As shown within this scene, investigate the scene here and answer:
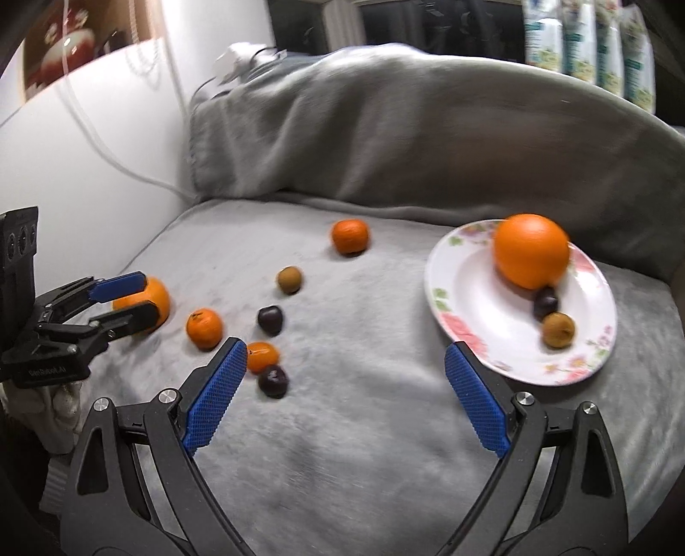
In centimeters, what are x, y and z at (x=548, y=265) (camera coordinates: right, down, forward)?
(16.0, -0.3, 16.2)

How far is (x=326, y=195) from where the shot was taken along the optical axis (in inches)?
14.59

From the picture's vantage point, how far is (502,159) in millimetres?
214

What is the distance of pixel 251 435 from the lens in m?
0.147

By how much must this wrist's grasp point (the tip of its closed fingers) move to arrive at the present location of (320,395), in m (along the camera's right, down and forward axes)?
(-0.017, 0.051, 0.040)

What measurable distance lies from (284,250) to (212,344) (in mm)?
137

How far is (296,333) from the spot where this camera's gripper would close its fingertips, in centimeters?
9.5

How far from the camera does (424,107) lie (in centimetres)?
21.3

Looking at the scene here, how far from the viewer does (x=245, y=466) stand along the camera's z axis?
12.9cm

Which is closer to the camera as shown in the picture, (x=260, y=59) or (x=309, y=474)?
(x=309, y=474)

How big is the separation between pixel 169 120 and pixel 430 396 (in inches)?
22.84

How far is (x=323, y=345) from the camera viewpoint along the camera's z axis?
7.89 inches

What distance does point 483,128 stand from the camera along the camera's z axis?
20.3 cm

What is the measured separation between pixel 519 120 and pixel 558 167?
0.062m

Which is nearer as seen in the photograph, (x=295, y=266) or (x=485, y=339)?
(x=485, y=339)

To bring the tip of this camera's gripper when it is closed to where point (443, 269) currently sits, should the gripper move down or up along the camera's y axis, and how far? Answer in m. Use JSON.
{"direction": "up", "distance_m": 0.037}

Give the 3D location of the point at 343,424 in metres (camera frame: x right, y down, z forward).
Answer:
(0.000, 0.100, 0.150)

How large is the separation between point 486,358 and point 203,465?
0.206 metres

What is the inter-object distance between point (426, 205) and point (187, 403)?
0.304 m

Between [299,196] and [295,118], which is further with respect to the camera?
[299,196]

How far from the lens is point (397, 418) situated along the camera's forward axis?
0.147 metres

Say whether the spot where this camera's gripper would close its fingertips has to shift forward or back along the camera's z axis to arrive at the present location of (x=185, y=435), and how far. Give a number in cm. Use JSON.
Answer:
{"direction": "back", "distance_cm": 7.4}

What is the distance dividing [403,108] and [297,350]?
0.248 m

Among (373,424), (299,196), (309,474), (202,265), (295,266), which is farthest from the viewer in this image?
(299,196)

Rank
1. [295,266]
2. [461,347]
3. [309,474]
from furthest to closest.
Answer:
[295,266] > [309,474] > [461,347]

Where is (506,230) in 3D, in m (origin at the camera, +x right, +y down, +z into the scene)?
(0.136, -0.033, 0.189)

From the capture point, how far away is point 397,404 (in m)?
0.154
